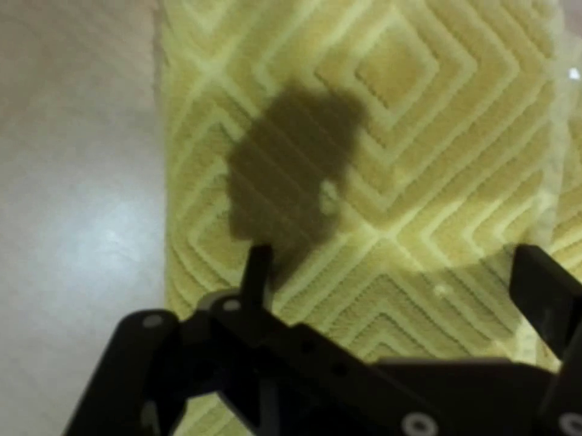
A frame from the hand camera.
Please tell me the depth of point <23, 383> as seen from the camera. (in centimetres)
Answer:
22.0 cm
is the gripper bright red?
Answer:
No, it's black.
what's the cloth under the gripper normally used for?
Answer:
It looks like a towel, normally used for drying or wiping things.
Depth reading at the towel at <393, 114>, in centimetres?
Answer:
14.4 cm
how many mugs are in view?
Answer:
There are no mugs in view.
